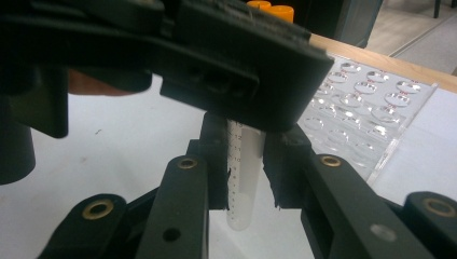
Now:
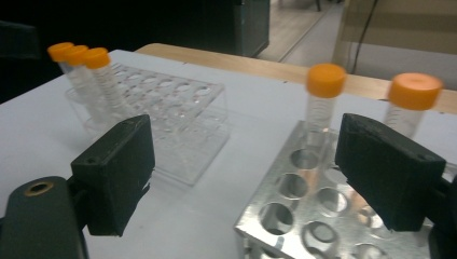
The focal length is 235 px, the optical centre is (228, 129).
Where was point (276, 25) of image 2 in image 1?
[377, 26]
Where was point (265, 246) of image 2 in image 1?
out of view
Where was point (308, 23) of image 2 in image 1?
[418, 30]
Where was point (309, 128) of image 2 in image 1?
out of view
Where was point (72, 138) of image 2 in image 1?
hidden
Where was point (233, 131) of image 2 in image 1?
[400, 141]
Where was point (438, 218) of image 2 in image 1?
on the gripper
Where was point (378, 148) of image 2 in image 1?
on the gripper
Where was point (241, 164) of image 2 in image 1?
[422, 186]
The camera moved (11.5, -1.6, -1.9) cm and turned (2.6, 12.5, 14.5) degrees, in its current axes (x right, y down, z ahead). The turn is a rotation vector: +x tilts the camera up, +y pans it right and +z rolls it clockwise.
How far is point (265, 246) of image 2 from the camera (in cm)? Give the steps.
Match in image 1: out of view, so can't triangulate
Depth by eye ≈ 11.7 cm
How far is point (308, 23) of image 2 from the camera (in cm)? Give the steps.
Match in image 1: (418, 30)
Lens distortion: small
Without the rotation = (418, 30) rotated by (-2.6, -12.5, -14.5) degrees = (319, 21)
Disparity in x = 319 - 308 = 11 px
Pixels from centre = 319 - 228 = 91 px
Depth = (focal length · move right - pixels from centre · move ahead) / disparity = (235 · 11.5 - 91 · (-1.9)) / 11 = (2702.5 - (-172.9)) / 11 = 2875.4 / 11 = 261.4 cm
